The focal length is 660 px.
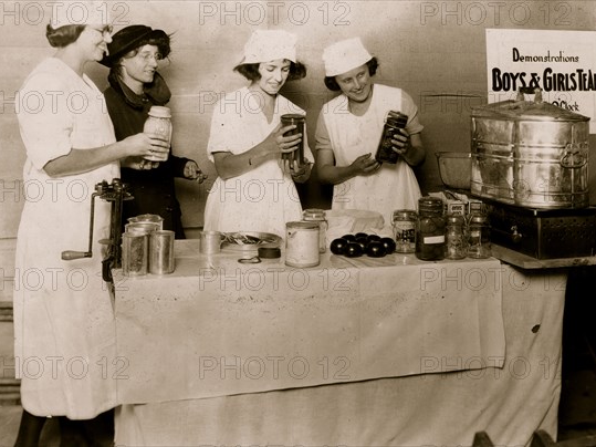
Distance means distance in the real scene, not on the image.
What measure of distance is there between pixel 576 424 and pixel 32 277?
125 inches

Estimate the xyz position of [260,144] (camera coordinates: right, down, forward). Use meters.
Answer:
(-0.20, -0.42, 3.57)

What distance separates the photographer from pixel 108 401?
3324 millimetres

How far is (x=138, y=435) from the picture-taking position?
9.03 feet

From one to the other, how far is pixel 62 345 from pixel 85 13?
1639 mm

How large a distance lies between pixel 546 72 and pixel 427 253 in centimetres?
289

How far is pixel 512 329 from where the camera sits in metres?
3.11

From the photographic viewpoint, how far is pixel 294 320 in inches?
110

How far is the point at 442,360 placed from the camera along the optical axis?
9.82ft

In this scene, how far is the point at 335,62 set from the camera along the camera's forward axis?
12.9ft

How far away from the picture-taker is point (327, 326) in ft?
9.29

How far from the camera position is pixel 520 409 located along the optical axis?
320 cm

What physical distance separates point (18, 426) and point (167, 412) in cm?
169

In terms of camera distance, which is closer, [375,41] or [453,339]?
[453,339]

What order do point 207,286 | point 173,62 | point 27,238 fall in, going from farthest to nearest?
point 173,62, point 27,238, point 207,286

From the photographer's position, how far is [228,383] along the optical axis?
9.06 feet

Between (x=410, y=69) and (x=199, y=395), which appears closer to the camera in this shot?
(x=199, y=395)

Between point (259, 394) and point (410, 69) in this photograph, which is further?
point (410, 69)

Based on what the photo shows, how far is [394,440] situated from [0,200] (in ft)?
9.68

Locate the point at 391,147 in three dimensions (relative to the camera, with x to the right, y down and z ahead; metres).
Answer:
(0.47, -0.38, 3.31)

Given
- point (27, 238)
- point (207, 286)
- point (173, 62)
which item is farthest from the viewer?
point (173, 62)

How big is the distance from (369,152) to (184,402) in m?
2.08

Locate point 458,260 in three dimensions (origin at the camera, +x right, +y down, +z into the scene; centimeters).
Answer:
(73, 17, 302)
